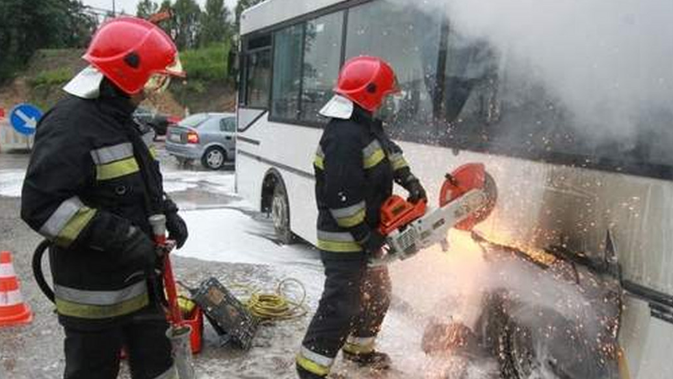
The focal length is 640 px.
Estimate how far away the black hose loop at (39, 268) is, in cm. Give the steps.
Endpoints: (45, 239), (52, 303)
True size ≈ 29.4 cm
Size in pixels = √((52 - 45)² + (303 - 239)²) = 64 px
Distance from the camera = focal length · true size / size in pixels = 640 · 29.4 / 64 = 294.0 cm
